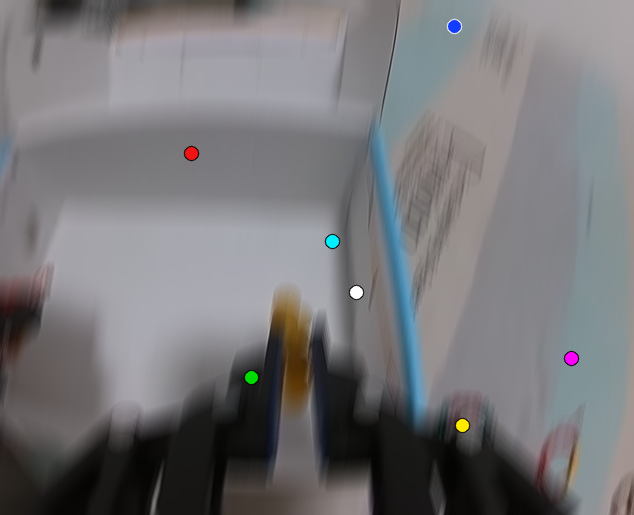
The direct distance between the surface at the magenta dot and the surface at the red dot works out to 44.4 cm.
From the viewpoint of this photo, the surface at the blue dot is 61.2 cm away.
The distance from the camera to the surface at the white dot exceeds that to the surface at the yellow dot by 21.7 cm.
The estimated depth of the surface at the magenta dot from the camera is 28.3 cm.
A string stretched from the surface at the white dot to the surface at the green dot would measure 20.1 cm.
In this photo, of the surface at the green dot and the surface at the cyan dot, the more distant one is the surface at the cyan dot.
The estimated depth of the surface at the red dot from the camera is 25.8 cm.
